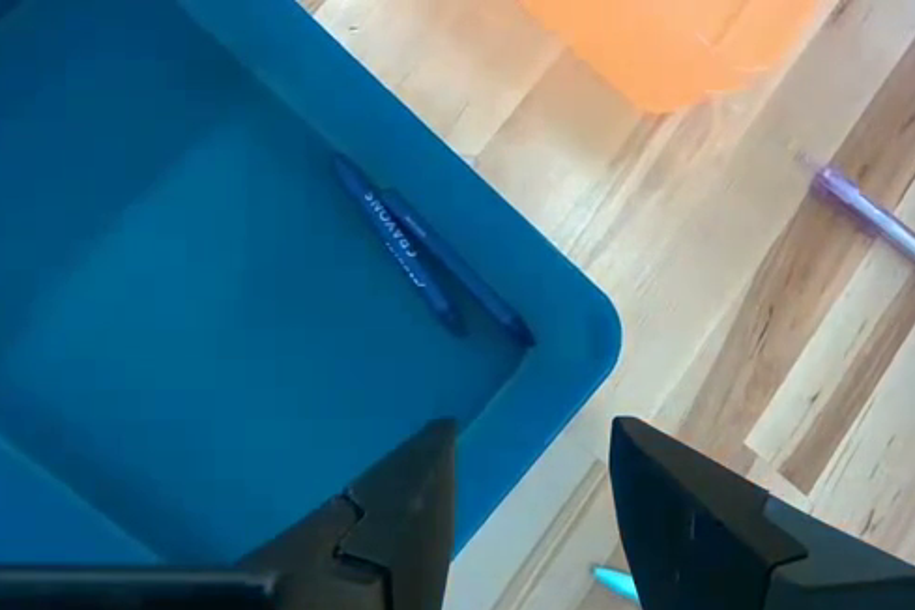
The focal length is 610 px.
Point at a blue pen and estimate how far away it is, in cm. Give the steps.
Pixel: (358, 186)
Edge pixels: (336, 156), (462, 334)
Span in the image = sqrt((462 - 336)^2 + (334 - 156)^2) = 218 px
Real span ≈ 9.0 cm
Depth = focal length * real span / span in the image = 610 * 9.0 / 218 = 25.2 cm
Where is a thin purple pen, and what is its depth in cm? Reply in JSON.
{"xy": [831, 184], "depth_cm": 29.6}
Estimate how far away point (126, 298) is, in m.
0.233
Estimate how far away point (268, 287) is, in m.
0.244
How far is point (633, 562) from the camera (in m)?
0.095
